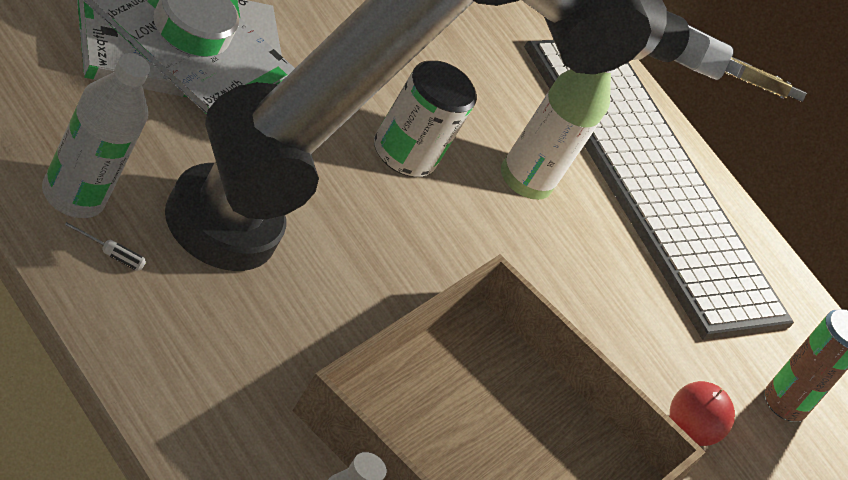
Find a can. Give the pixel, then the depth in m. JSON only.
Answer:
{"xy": [811, 369], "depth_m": 2.394}

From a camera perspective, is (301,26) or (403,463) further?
(301,26)

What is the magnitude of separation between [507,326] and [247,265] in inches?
11.32

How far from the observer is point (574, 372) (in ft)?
7.65

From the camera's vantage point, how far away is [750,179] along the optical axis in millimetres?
4328

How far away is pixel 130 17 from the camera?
239.0 cm

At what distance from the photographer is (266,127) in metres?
2.16

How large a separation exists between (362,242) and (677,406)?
360mm

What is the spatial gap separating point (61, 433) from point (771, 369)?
1.17m

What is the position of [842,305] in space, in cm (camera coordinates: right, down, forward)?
(76.0, 11.9, 419.3)

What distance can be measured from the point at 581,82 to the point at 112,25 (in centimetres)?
49.1

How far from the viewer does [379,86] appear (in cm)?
213.3

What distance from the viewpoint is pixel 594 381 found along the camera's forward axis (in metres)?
2.32

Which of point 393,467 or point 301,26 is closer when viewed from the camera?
point 393,467

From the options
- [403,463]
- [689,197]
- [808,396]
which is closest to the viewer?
[403,463]

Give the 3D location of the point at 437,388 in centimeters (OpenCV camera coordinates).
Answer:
(1.3, 14.5, 225.8)

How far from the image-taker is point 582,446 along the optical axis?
7.511 feet

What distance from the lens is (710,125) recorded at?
438.8 centimetres
